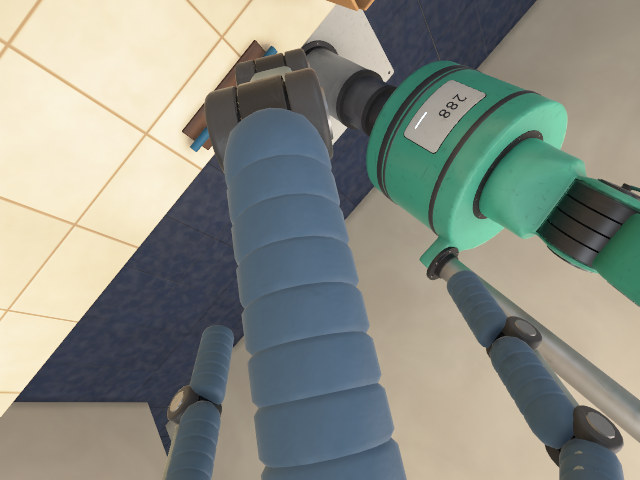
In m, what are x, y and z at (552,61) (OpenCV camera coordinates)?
(1.193, -0.916, 1.987)

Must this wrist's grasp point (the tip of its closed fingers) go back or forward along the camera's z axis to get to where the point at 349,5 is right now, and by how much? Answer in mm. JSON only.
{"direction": "forward", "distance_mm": 244}

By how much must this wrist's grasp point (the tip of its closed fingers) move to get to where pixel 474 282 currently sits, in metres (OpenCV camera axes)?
(0.070, 0.015, 0.003)

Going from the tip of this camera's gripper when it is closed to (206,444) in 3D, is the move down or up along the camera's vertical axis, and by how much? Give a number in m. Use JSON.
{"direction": "down", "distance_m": 0.071}

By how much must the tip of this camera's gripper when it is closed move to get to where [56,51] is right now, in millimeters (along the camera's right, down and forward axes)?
(-282, -205, 235)

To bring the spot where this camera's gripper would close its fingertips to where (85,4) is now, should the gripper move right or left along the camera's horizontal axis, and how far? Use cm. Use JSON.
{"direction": "left", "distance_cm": 24.6}

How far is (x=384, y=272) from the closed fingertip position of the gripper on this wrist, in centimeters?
192.8

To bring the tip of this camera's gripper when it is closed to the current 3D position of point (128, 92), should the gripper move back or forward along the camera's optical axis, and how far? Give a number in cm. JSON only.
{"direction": "forward", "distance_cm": 29.7}

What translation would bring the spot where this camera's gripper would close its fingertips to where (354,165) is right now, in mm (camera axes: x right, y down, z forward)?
(184, -405, 1906)

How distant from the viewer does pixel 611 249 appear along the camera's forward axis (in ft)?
1.942

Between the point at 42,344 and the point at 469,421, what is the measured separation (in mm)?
1597

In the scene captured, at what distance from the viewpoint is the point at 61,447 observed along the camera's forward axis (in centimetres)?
168.3

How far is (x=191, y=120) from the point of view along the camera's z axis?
0.535 meters

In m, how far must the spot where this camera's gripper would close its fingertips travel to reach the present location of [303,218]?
0.129

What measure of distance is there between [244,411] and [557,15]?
9.066ft

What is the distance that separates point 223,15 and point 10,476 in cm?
185.1

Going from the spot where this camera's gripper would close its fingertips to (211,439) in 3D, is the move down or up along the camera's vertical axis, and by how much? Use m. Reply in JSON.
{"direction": "down", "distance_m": 0.071}

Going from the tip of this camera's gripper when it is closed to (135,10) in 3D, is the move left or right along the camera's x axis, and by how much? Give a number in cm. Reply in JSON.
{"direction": "left", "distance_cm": 20.7}

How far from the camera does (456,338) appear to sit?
69.72 inches

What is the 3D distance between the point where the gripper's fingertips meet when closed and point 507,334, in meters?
0.083
